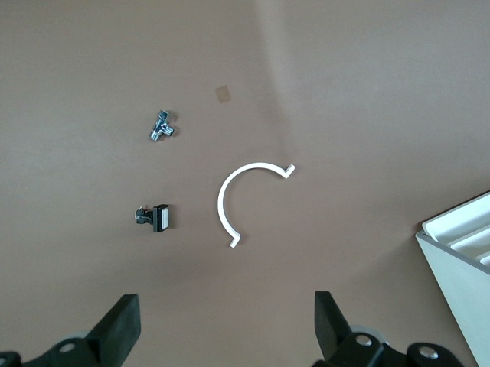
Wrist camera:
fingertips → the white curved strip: 425 mm.
